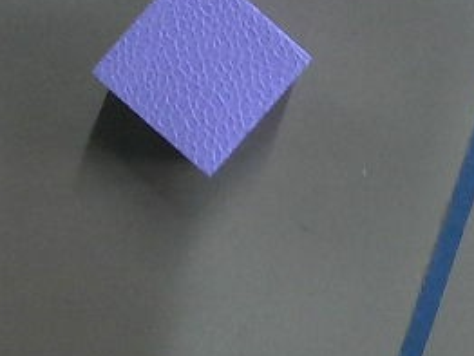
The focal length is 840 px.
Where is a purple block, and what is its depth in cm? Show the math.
Pixel: (201, 65)
Opposite edges: (142, 12), (261, 117)
Size in the image = √((261 - 142)² + (117 - 12)²) = 159 px
Real size ≈ 5.4 cm
Distance = focal length × real size / size in the image = 840 × 5.4 / 159 = 28.5 cm
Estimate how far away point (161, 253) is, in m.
0.342
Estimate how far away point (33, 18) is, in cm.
34.6
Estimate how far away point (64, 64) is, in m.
0.345
